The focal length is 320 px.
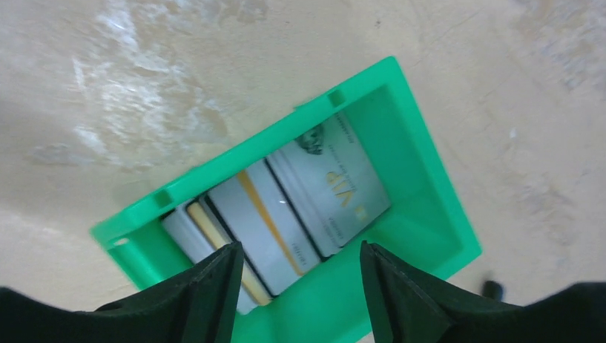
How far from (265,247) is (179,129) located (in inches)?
3.78

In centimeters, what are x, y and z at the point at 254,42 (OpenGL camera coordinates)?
(-3.2, 8.5, -21.3)

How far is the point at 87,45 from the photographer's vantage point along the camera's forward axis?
19.3 centimetres

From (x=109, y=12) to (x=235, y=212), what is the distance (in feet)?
0.47

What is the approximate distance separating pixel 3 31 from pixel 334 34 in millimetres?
197

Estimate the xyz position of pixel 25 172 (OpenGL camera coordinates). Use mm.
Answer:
(-168, -1, -194)

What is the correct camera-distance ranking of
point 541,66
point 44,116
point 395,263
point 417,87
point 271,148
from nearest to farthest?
point 395,263, point 271,148, point 44,116, point 417,87, point 541,66

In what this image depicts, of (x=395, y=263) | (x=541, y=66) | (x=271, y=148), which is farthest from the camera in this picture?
(x=541, y=66)

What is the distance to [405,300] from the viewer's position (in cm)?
8.1

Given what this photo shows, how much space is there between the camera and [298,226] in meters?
0.22

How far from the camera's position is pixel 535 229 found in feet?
0.93

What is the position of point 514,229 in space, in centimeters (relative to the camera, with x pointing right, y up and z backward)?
(18.6, -5.1, -27.8)

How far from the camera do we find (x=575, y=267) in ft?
0.98

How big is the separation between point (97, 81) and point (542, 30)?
33.2 centimetres

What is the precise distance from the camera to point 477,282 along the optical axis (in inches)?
10.89

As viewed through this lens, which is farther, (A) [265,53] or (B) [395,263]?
(A) [265,53]

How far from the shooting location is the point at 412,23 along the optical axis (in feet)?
0.77

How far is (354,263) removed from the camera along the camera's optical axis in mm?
210

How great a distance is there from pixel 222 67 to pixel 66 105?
0.10m

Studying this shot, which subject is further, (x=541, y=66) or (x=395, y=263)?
(x=541, y=66)

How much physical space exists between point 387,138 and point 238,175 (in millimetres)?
95

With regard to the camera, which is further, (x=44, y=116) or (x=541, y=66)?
(x=541, y=66)

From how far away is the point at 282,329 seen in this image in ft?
0.64
